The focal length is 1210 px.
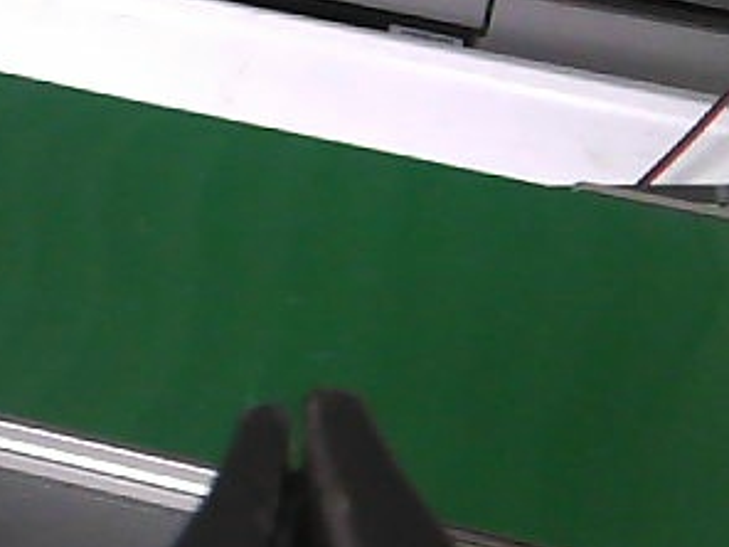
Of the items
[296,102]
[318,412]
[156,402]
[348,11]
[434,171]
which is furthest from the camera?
[348,11]

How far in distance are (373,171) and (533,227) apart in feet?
0.192

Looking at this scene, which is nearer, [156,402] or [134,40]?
[156,402]

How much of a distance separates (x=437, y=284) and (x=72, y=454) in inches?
4.95

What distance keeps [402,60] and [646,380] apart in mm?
271

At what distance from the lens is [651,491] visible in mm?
344

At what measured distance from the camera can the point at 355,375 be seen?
14.16 inches

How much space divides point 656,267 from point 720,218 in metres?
0.038

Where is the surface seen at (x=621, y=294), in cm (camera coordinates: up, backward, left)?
(-0.6, -39.7, -8.2)

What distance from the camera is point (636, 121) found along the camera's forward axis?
0.583 m

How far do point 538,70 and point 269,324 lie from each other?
11.37 inches

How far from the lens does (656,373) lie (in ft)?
1.230

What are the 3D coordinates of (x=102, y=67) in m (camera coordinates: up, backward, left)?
(0.098, -0.567, 0.125)

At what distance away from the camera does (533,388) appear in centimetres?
36.5

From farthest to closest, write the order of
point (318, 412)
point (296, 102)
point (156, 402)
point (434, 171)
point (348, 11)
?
point (348, 11) > point (296, 102) > point (434, 171) > point (156, 402) > point (318, 412)

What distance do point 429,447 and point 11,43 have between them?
0.335 metres

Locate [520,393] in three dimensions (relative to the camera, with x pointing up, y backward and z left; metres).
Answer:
(-0.034, -0.363, -0.045)

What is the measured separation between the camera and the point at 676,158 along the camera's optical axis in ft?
1.797

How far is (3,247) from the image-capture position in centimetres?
37.7

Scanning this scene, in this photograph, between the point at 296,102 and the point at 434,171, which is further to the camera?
the point at 296,102

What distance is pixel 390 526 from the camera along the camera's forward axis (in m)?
0.090

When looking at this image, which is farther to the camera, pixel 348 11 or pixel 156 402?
pixel 348 11

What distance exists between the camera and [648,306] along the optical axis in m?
0.395
